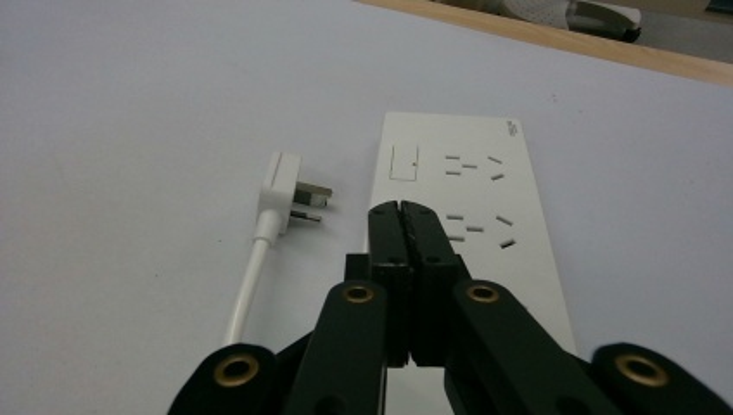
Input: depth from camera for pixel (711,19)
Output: 1068mm, roughly.
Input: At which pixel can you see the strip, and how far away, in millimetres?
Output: (481,197), 188mm
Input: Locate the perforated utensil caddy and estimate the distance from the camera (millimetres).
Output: I don't see a perforated utensil caddy.
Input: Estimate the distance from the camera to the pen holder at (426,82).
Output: This photo doesn't show any pen holder.
